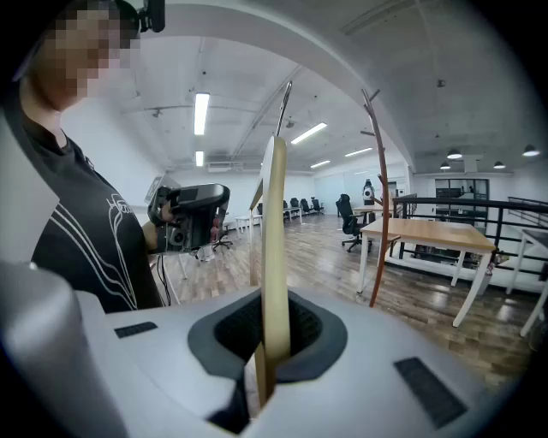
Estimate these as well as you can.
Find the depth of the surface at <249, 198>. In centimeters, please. 544.4 cm.
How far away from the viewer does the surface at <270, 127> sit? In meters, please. 3.318 m.
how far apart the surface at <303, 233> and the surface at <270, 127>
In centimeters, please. 341.1 cm.
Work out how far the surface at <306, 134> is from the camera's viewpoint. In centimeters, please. 294.2 cm.
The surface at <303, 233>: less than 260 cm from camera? Nope.
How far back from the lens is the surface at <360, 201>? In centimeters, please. 514.6 cm.
